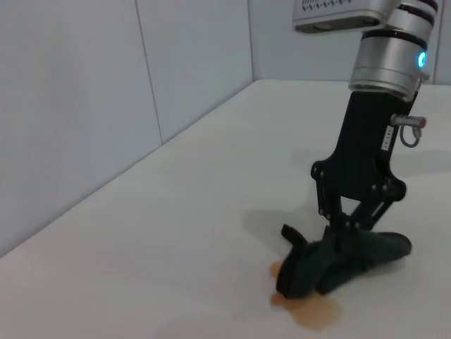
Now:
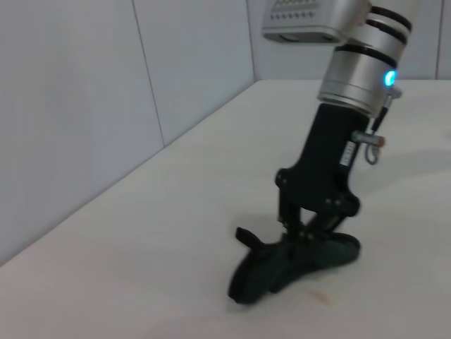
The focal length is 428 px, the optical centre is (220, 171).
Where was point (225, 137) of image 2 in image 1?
[224, 136]
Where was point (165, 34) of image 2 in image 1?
[166, 31]
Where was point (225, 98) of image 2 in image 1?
[224, 97]
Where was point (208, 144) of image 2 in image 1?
[207, 142]
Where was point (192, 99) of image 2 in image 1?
[191, 97]
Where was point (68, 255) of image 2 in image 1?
[65, 250]
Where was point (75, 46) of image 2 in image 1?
[76, 41]
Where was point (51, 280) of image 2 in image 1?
[48, 276]
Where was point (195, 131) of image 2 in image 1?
[193, 129]
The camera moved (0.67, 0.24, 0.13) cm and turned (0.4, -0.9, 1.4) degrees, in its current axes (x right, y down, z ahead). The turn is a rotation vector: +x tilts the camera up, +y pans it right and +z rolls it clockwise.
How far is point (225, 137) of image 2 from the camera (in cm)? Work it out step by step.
In image 1: (224, 136)
Lens distortion: small
Corrected for the turn = (224, 136) rotated by (-0.4, 0.9, -1.4) degrees = (230, 139)
Parallax in x = 230 − 225 = 5 px, too small to triangulate
Depth ≈ 74.9 cm
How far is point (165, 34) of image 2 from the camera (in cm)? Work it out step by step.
In image 1: (166, 31)
Lens distortion: small
Corrected for the turn = (166, 31) rotated by (-0.4, 0.9, -1.4) degrees = (170, 36)
Parallax in x = 170 − 165 = 5 px, too small to triangulate
Depth ≈ 69.4 cm
